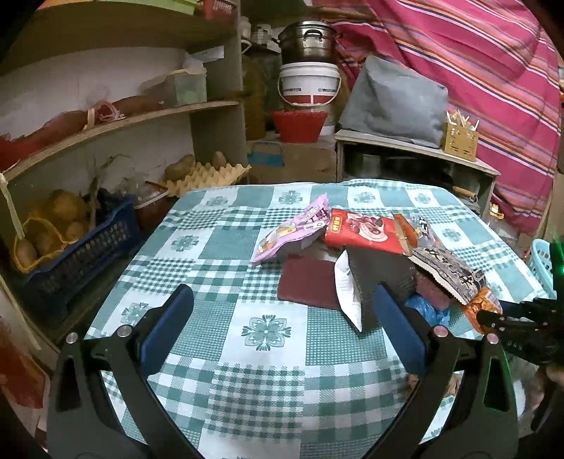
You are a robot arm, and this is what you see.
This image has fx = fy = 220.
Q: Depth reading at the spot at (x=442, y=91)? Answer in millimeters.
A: 593
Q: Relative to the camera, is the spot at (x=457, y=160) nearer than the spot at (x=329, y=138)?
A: yep
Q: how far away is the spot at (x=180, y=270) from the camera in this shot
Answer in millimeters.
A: 280
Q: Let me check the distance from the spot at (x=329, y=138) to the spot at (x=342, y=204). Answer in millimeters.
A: 592
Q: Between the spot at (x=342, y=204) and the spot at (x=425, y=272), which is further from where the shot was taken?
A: spot at (x=342, y=204)
